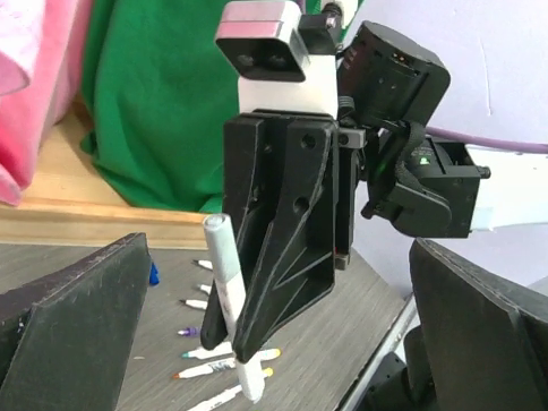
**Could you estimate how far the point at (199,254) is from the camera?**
56.1 centimetres

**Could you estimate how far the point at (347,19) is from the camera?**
22.3 centimetres

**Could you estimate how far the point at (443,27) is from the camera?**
66.4 centimetres

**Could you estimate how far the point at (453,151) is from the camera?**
33.0 centimetres

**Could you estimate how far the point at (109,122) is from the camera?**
51.8 centimetres

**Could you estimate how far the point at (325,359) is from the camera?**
55.7 centimetres

